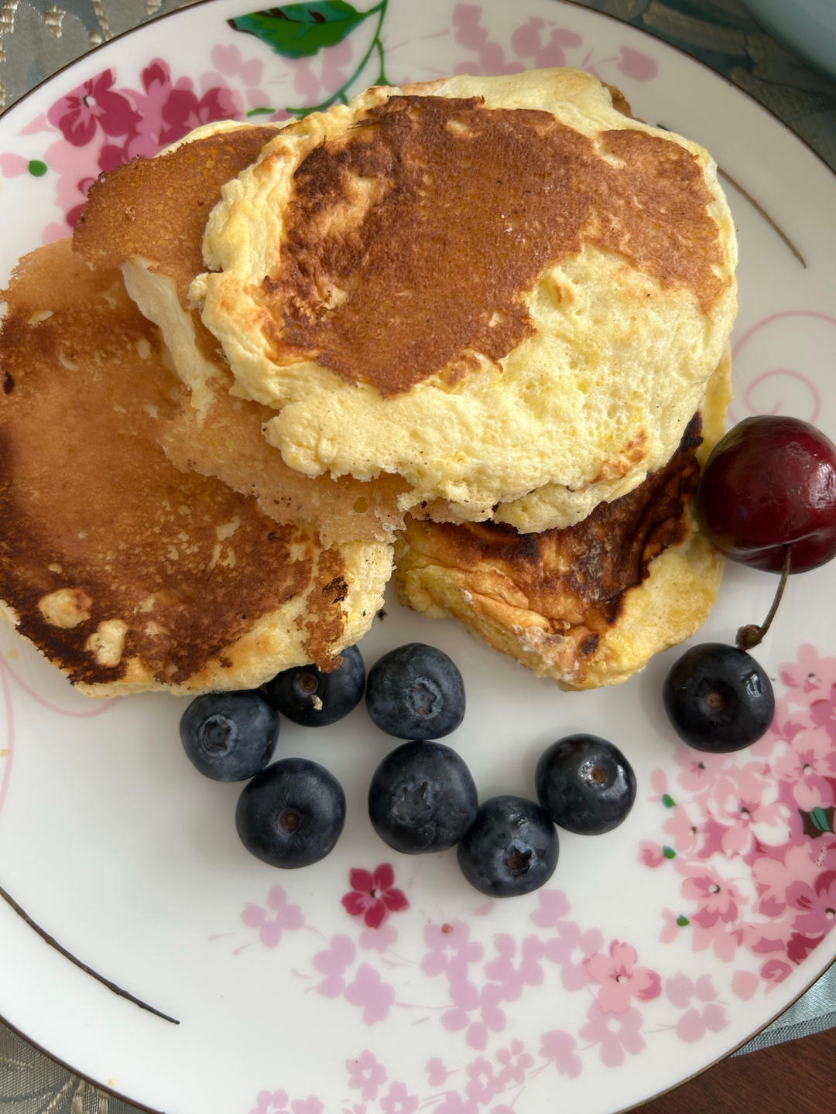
The souffle pancake located at (475, 292) sits 15.3 cm from the camera.
From the viewpoint of this photo, the blueberry located at (291, 813) is 17.9 cm away.
Comparing pixel (524, 350) and pixel (323, 699), the smaller distance from the camera belongs to pixel (524, 350).
The real-world distance between the blueberry located at (291, 813) and the cherry stem located at (760, 632) is approximately 8.1 cm.
The cherry stem has a depth from the camera of 18.8 cm.
The real-world distance between pixel (813, 634) and the souffle pancake located at (475, 292) is approximately 8.8 cm.
Pixel (831, 513) sits 17.8 cm from the camera.
